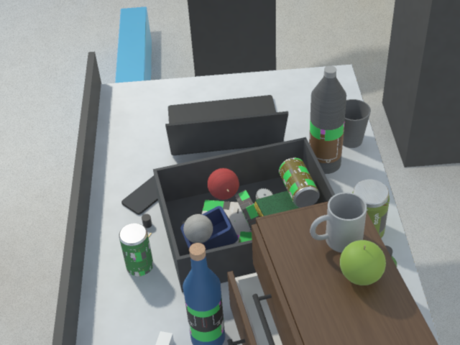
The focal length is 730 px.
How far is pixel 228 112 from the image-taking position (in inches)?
83.60

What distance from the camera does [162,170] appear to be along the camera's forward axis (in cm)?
181.3

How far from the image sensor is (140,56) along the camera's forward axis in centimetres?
338.4

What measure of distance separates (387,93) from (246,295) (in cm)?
188.7

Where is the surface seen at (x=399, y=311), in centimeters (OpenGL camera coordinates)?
(30.2, -24.8, -129.9)

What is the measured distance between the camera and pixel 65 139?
331.6cm

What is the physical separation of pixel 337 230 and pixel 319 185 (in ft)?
1.49

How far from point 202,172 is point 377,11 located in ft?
8.00

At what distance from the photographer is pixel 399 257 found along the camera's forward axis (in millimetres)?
1728

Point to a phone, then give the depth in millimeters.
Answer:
(141,197), 1900 millimeters

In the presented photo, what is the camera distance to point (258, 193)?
1.83 m

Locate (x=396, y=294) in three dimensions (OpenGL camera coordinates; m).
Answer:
(0.303, -0.222, -1.326)

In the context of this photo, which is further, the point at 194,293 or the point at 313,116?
the point at 313,116

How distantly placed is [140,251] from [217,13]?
1534 millimetres

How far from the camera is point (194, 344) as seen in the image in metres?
1.57

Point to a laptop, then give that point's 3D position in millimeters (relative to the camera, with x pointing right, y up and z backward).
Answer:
[224,128], at (-14, 114, -1884)

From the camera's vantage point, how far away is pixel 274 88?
7.258 feet

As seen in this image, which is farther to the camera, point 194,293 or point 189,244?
point 189,244

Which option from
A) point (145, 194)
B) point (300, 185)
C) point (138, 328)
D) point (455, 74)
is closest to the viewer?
point (138, 328)
